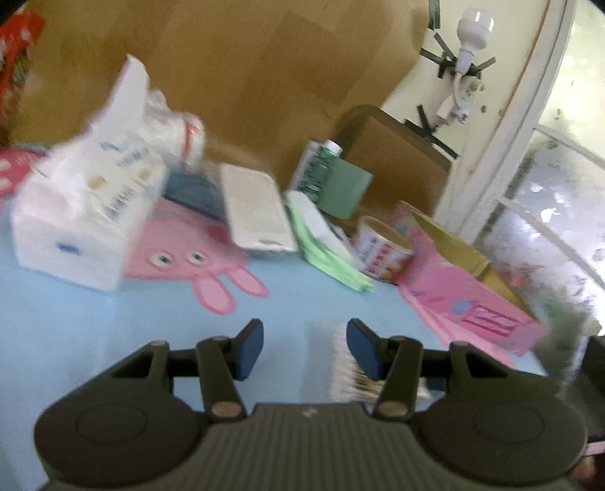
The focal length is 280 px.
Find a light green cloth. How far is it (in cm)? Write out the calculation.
Position in the image: (316, 253)
Edge pixels: (291, 224), (360, 291)
Size in the image = √((360 - 291)² + (291 - 224)²) = 96 px
Physical size ≈ 10.6 cm
Distance = focal length · physical size / size in the image = 280 · 10.6 / 96 = 30.9 cm
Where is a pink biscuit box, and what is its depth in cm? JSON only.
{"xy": [442, 287], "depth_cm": 34.5}
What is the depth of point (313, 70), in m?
0.410
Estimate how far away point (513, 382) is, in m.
0.057
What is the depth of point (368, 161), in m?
0.547
